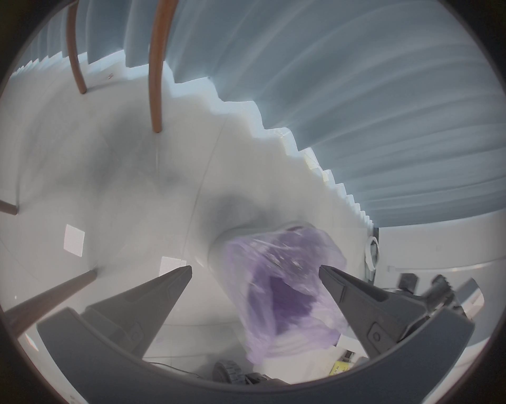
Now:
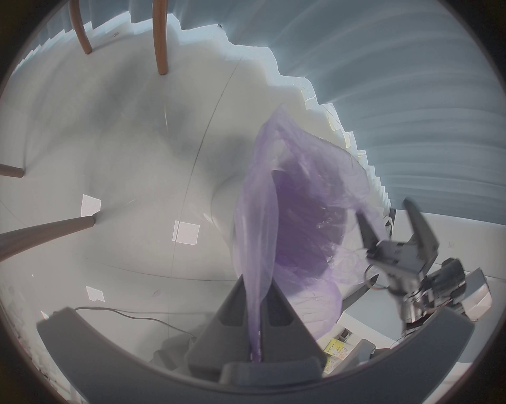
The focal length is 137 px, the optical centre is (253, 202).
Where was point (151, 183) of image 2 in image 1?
[150, 241]
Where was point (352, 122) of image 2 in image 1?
[329, 162]
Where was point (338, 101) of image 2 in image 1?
[317, 146]
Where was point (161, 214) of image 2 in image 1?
[161, 269]
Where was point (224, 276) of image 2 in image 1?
[222, 319]
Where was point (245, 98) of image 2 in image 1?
[233, 154]
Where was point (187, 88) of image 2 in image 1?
[180, 146]
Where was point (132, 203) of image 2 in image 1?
[132, 259]
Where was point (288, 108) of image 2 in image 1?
[272, 160]
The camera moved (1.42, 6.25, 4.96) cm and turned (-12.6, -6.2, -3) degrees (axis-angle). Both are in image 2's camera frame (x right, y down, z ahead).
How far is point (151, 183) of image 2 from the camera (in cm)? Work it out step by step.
In image 1: (150, 241)
Lens distortion: too large to triangulate
Depth ≈ 28.0 cm
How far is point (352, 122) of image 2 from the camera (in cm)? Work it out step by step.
In image 1: (329, 162)
Lens distortion: too large to triangulate
Depth ≈ 51.6 cm
